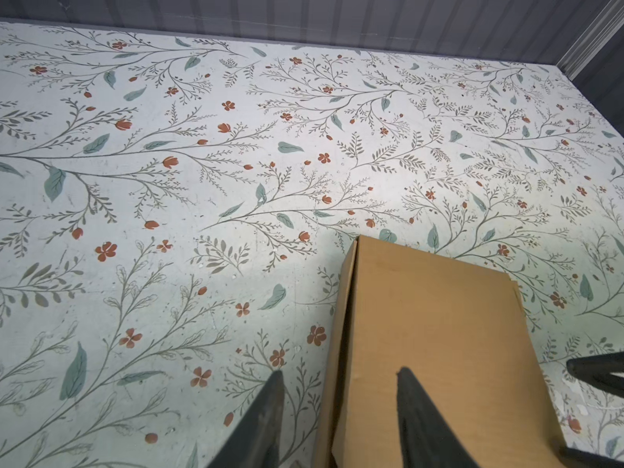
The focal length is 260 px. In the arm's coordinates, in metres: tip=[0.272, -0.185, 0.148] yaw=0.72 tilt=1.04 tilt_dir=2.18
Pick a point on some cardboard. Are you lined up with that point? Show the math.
Cardboard: at (429, 312)
Where the gripper would land if lowered straight down: (305, 400)
Offset right in the image: about 0.083 m
Offset up in the image: about 0.051 m
Image right, in the arm's axes = (cos(yaw), sin(yaw)) = (cos(0.72), sin(0.72)) = (0.752, 0.659)
Image up, in the arm's axes = (-sin(yaw), cos(yaw)) = (-0.659, 0.752)
Move = offset right * image right + offset up * image up = 0.083 * (0.752, 0.659) + 0.051 * (-0.659, 0.752) = (0.029, 0.093) m
Goal = tip + move = (0.272, -0.185) + (0.029, 0.093) = (0.301, -0.092) m
Length of the move = sqrt(0.029^2 + 0.093^2) = 0.097 m
Lined up (within 0.02 m)? 0.097 >= 0.02, so no
